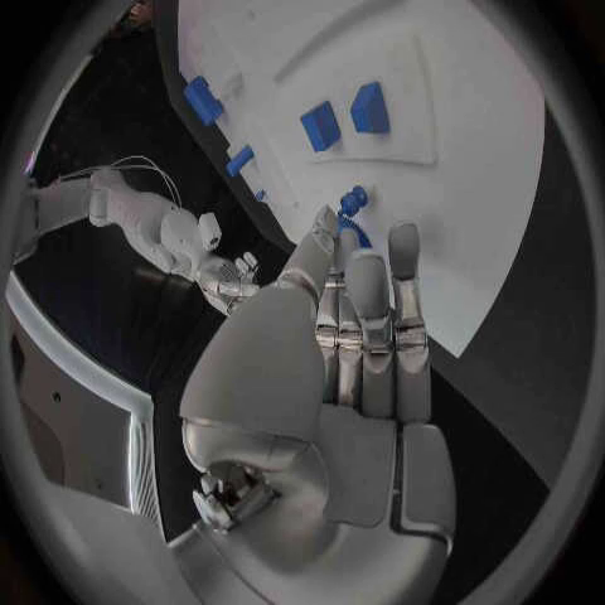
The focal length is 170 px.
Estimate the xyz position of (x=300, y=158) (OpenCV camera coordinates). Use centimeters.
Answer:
(-0.3, -11.4, 14.4)

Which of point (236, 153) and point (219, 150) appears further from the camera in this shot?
point (219, 150)

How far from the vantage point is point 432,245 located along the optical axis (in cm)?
9.7

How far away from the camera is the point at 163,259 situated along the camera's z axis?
25.7 centimetres

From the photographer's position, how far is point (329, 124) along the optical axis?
83 mm

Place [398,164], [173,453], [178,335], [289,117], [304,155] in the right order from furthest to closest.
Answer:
[178,335], [173,453], [304,155], [289,117], [398,164]

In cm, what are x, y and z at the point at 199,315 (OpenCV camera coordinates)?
(-87.7, 9.1, 128.3)

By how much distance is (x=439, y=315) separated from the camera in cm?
13.5

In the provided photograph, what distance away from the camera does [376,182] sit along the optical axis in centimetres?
10.3

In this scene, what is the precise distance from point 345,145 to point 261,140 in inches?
4.82

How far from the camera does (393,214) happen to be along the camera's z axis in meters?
0.111

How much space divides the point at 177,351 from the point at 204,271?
143.1cm

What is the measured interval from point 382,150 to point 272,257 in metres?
0.978

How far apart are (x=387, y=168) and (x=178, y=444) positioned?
1363 mm

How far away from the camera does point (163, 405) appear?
1.063m

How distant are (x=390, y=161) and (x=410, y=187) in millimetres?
18

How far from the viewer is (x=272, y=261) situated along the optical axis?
0.998 metres

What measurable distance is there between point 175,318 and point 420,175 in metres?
1.605

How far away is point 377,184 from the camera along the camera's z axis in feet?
0.341

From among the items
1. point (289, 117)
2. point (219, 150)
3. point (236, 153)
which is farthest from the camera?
point (219, 150)

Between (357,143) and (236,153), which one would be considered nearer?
(357,143)

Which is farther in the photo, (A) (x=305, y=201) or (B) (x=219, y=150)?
(B) (x=219, y=150)

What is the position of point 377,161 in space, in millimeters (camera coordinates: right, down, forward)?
(49, -74, 90)
